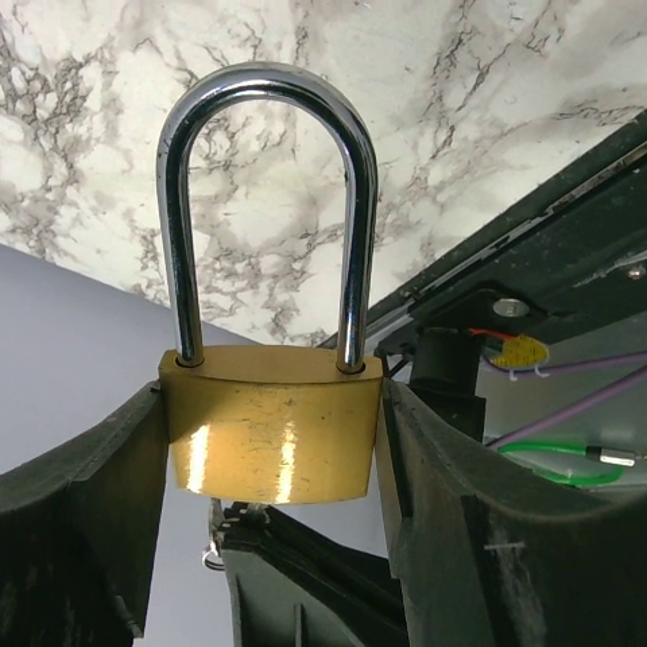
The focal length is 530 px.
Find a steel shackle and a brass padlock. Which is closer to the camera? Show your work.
Steel shackle: at (248, 81), depth: about 9.6 cm
Brass padlock: at (271, 423), depth: about 13.3 cm
Compare the depths: 9.6 < 13.3
Closer to the camera: steel shackle
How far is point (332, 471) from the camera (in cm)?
14.3
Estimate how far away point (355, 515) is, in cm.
73.9
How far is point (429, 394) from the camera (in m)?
0.47
